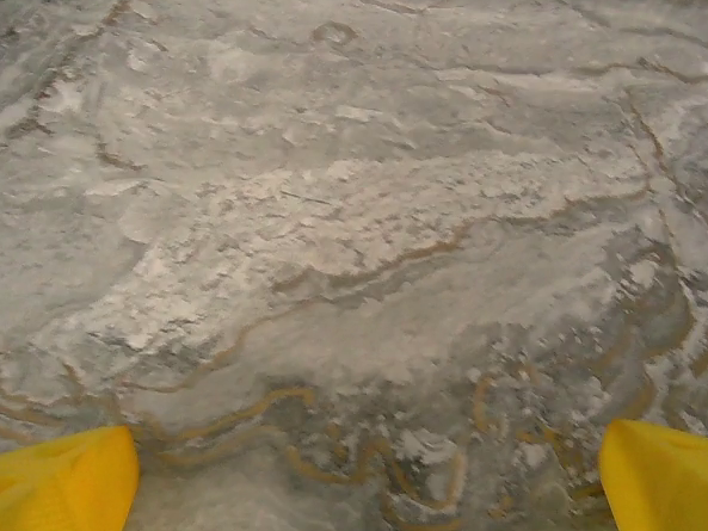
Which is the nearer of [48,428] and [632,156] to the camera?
[48,428]

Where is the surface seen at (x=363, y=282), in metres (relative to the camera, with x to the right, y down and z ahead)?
(0.002, 0.004, 0.114)

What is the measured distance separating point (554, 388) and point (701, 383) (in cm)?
3.4

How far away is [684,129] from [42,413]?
0.184 m

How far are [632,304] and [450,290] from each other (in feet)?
0.145

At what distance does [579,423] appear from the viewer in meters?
0.099

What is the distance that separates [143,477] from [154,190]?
71 mm

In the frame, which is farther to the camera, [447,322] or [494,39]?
[494,39]

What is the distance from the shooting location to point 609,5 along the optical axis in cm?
15.9

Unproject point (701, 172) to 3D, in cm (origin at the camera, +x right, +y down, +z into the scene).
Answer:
(9.8, -2.6, 12.8)

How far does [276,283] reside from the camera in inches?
4.47

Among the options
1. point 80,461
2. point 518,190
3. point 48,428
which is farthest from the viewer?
point 518,190

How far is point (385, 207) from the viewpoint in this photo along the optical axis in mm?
123

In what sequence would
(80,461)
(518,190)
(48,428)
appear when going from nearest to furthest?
(80,461) < (48,428) < (518,190)

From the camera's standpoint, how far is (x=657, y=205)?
0.123 metres

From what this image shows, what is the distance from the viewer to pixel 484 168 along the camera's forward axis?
0.129 m

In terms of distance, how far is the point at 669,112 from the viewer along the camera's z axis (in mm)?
138

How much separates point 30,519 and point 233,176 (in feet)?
0.286

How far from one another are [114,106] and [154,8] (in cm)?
4.3

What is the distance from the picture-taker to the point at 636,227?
0.395 feet

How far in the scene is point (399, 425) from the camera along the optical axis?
99 millimetres

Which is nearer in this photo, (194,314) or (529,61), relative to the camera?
(194,314)

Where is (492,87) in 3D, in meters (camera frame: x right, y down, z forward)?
(0.043, -0.055, 0.142)
